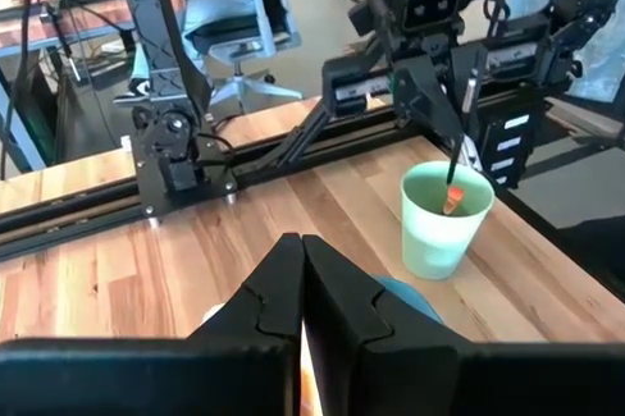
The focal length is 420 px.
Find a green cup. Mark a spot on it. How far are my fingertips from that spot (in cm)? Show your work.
Where the fingertips would meet: at (303, 261), depth ≈ 11.0 cm
Green cup: at (437, 234), depth ≈ 37.9 cm
Forward = object depth − fingertip depth = 37.9 − 11.0 = 26.9 cm
Right of the fingertips ≈ 14.8 cm
Down from the fingertips ≈ 2.3 cm
Straight-line distance = √(forward² + right² + down²) = √(26.9² + 14.8² + 2.3²) = 30.8 cm
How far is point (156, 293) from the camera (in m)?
0.459
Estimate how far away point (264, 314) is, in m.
0.065
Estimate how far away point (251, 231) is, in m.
0.517
